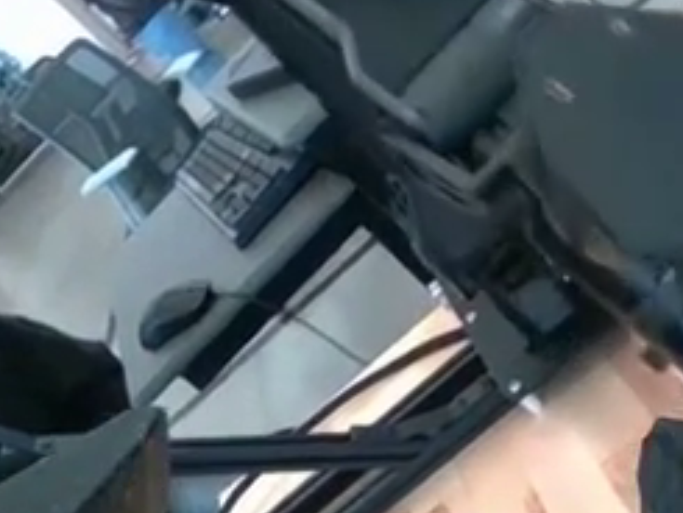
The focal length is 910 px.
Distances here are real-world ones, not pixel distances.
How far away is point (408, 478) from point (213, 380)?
42.5cm

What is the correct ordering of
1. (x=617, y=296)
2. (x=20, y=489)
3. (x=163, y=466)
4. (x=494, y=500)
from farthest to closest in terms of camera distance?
(x=494, y=500), (x=617, y=296), (x=163, y=466), (x=20, y=489)

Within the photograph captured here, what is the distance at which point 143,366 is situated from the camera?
1.07 m

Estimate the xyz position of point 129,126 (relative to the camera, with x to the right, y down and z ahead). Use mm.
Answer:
(-715, -434, 3047)

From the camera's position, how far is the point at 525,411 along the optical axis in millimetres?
639

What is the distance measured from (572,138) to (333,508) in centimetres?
51.0

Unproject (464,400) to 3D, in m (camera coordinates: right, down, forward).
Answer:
(0.089, 0.105, 0.659)

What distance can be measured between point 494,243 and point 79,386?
0.73 meters

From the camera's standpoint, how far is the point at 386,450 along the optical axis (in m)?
0.65

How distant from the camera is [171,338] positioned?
104.4 centimetres

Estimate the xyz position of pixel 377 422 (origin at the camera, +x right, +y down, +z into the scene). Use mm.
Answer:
(28, 131, 711)

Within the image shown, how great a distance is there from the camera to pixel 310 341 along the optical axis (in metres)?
1.05

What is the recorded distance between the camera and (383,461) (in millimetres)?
651

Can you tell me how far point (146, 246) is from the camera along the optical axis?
139.8 centimetres

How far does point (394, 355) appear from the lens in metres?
0.80

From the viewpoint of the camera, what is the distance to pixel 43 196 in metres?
4.26

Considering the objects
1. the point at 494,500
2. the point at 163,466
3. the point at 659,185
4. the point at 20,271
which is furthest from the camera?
the point at 20,271

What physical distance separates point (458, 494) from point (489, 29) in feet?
1.28

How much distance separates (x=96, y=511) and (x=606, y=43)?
0.680 feet

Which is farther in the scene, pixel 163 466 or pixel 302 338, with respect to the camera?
pixel 302 338

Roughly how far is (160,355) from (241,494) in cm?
27.6

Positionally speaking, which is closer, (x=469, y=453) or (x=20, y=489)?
(x=20, y=489)

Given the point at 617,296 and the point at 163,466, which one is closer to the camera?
the point at 163,466
